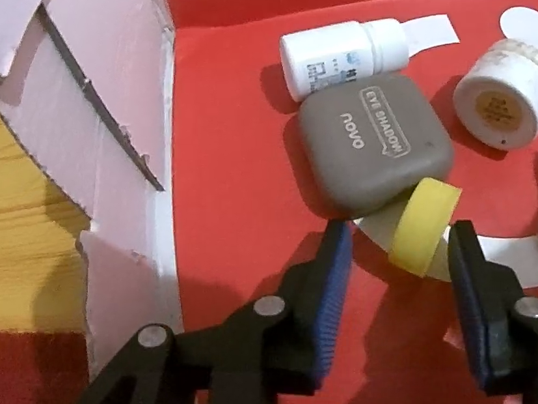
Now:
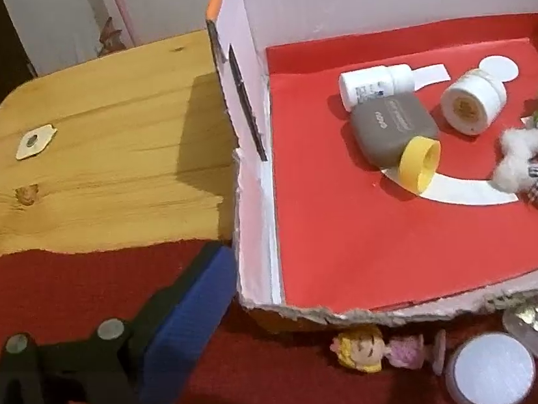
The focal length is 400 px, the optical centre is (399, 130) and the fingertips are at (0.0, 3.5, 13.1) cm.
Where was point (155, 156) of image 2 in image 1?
[22, 170]
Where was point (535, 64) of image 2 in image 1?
out of view
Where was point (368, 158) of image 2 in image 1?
[330, 196]
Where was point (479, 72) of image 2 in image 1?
[518, 47]
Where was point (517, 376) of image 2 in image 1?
out of view
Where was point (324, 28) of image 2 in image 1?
out of view
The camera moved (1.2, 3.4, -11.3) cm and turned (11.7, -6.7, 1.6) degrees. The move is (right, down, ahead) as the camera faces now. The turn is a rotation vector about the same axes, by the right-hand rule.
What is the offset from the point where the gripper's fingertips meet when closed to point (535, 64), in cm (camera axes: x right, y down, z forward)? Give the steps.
In image 1: out of view, so can't triangulate
Depth by eye ≈ 31.8 cm
Right of the camera ≈ 11.3 cm
Down from the camera ≈ -5.6 cm
Offset = (right, down, depth) − fingertips = (11.3, -5.6, 31.8) − (0.0, 3.5, 13.1) = (11.3, -9.1, 18.7) cm
Is that point where the fingertips would close? no
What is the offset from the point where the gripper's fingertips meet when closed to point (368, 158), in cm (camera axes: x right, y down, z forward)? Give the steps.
In image 1: (330, 196)
Lens distortion: small
Corrected for the turn = (330, 196) rotated by (-11.7, 6.7, -1.6) degrees = (378, 284)
Parallax in y = 284 − 158 = 126 px
Pixels from centre = 284 − 130 = 154 px
Depth = (focal length × move down − pixels from centre × move ahead) ÷ parallax = (400 × 3.4 − 154 × (-11.3)) ÷ 126 = (1360 − (-1740.2)) ÷ 126 = 3100.2 ÷ 126 = 24.6 cm
Right of the camera = (x − centre x) × depth ÷ focal length = (368 − 399) × 24.6 ÷ 400 = -1.9 cm
Down from the camera = (y − centre y) × depth ÷ focal length = (158 − 130) × 24.6 ÷ 400 = 1.7 cm
Offset = (right, down, depth) − fingertips = (-1.9, 1.7, 24.6) − (0.0, 3.5, 13.1) = (-1.9, -1.8, 11.5) cm
Is that point where the fingertips would close? no
